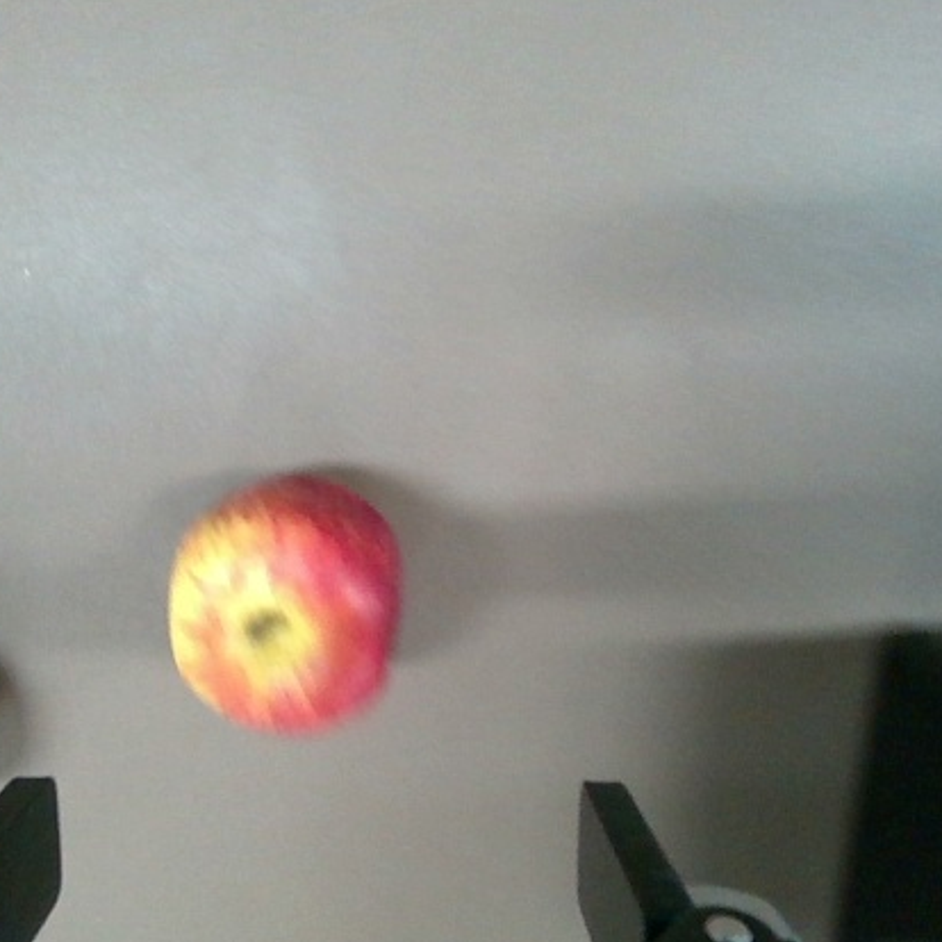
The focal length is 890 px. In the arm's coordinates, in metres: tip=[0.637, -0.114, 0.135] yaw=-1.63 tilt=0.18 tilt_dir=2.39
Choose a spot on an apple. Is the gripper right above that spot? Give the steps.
Apple: at (287, 576)
Where the gripper would land: (369, 653)
Error right in the image ≈ -0.021 m
Error up in the image ≈ 0.023 m
Image right, in the arm's axes = (cos(yaw), sin(yaw)) = (cos(-1.63), sin(-1.63)) = (-0.059, -0.998)
Image up, in the arm's axes = (-sin(yaw), cos(yaw)) = (0.998, -0.059)
Move = error right × image right + error up × image up = -0.021 × (-0.059, -0.998) + 0.023 × (0.998, -0.059) = (0.024, 0.020) m
New position = tip + move = (0.637, -0.114) + (0.024, 0.020) = (0.661, -0.094) m
Distance to move = √(0.024² + 0.020²) = 0.031 m
Lined up (within 0.02 m)? 0.031 ≥ 0.02, so no
